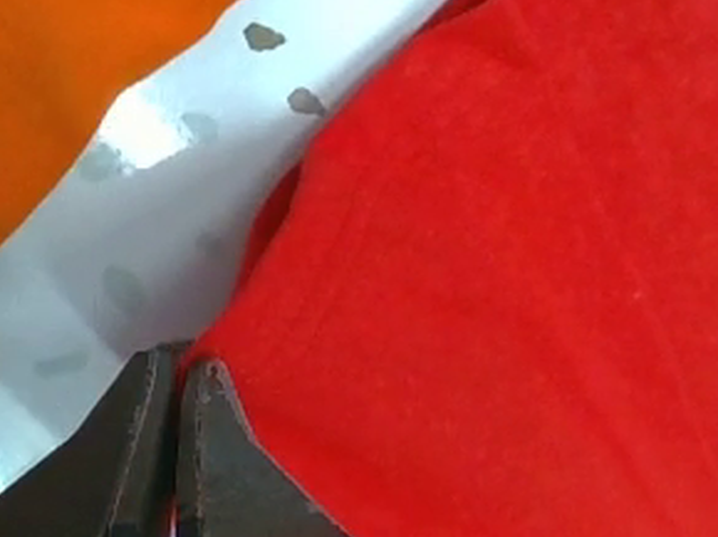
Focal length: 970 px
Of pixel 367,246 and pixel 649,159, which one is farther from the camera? pixel 649,159
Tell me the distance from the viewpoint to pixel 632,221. 9.9 in
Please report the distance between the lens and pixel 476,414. 9.3 in
